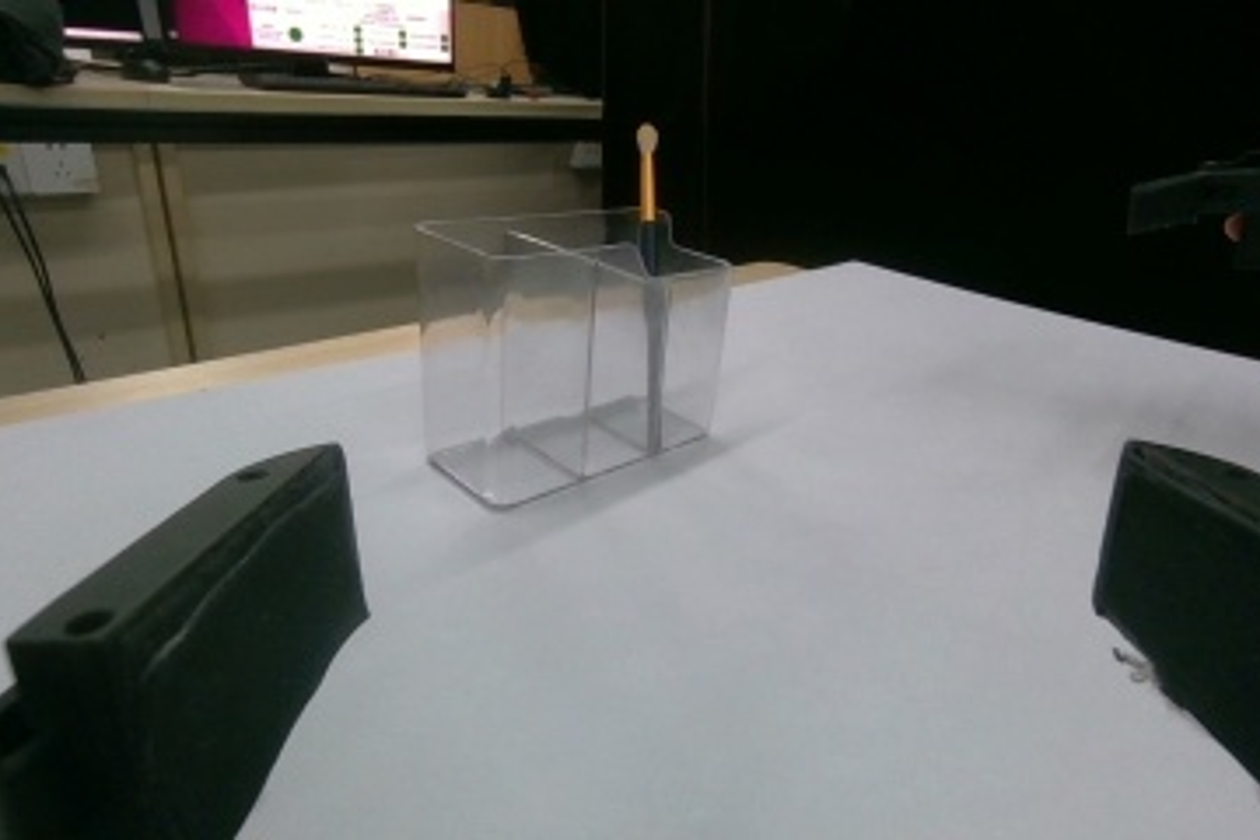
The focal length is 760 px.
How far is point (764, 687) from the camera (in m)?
0.222
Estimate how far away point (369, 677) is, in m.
0.212
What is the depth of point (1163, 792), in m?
0.200
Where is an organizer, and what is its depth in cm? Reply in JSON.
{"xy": [575, 351], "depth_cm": 28.9}
